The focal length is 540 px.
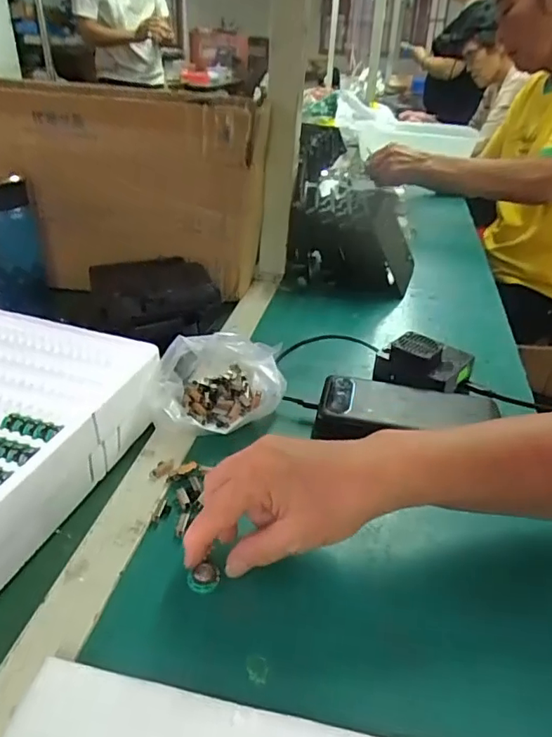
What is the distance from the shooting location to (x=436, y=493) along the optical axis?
1.098ft

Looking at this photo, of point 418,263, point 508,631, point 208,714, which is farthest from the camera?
point 418,263

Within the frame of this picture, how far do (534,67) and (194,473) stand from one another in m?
1.22

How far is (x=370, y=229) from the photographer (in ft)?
2.46

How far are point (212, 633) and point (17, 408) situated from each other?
0.23 metres

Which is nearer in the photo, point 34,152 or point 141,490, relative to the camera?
point 141,490

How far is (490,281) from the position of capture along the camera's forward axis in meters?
0.81

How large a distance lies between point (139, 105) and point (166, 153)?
0.06 metres

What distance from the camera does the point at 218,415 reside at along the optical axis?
47.4 centimetres

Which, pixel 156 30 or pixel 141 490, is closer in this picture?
pixel 141 490

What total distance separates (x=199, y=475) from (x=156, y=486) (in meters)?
0.03

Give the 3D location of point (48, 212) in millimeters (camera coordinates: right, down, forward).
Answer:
(-275, -188, 656)

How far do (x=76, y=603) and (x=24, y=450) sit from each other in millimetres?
111

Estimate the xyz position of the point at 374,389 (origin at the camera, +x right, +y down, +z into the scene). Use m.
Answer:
(0.091, 0.020, 0.498)

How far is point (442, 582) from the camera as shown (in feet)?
1.20

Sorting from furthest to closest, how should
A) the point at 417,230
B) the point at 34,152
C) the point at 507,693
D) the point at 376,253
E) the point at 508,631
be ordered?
the point at 417,230 → the point at 376,253 → the point at 34,152 → the point at 508,631 → the point at 507,693

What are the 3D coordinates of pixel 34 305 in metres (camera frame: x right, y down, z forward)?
(-0.288, -0.075, 0.646)

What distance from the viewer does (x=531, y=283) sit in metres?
1.14

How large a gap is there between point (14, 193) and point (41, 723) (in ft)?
1.72

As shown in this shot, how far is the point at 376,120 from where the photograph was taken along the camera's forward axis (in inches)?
71.31

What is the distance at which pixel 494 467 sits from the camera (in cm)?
33.2

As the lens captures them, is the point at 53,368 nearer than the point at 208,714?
No

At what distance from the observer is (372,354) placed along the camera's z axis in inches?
22.40
